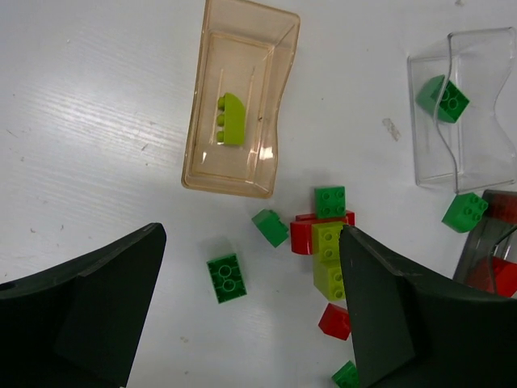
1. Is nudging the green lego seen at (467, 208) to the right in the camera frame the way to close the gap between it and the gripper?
no
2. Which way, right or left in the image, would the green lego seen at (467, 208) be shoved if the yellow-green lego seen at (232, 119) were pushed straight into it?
right
